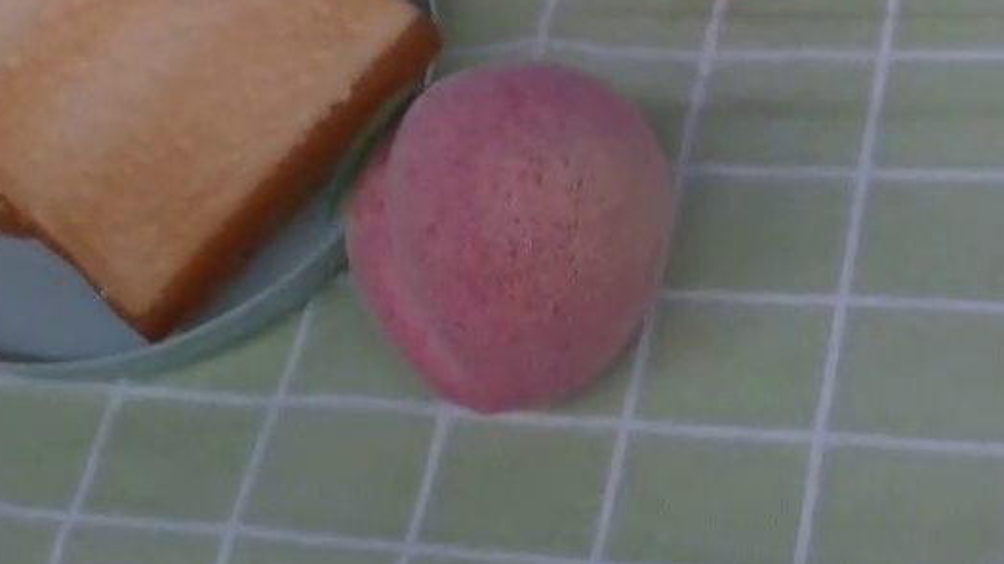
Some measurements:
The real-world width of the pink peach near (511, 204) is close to 7.8 cm.
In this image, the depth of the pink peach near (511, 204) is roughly 38.1 cm.
